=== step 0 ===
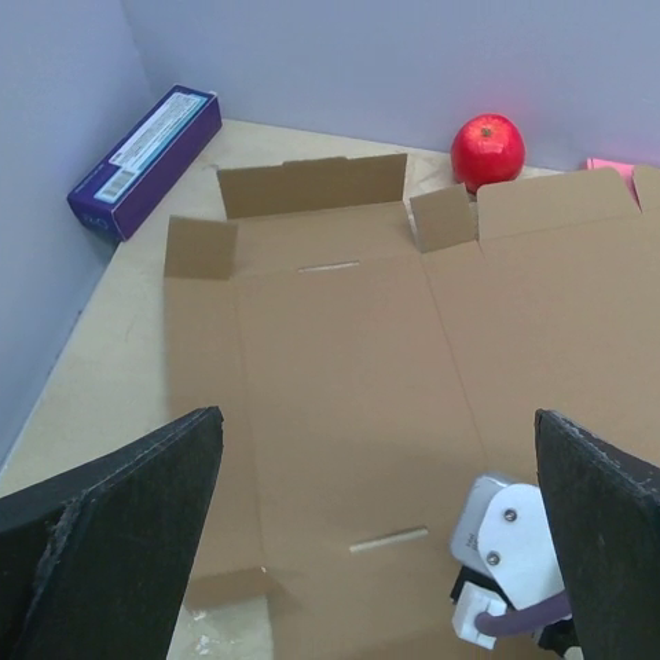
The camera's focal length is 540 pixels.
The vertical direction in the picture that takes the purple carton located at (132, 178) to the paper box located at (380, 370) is down.
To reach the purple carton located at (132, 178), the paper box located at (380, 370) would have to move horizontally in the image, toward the left.
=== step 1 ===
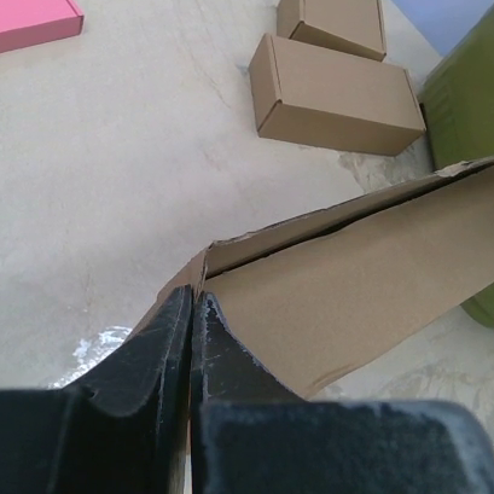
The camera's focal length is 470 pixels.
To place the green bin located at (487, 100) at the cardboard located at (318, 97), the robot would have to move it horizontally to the left in the image.
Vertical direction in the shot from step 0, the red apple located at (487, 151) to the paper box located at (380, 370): down.
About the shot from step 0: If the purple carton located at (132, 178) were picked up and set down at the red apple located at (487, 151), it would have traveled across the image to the right.
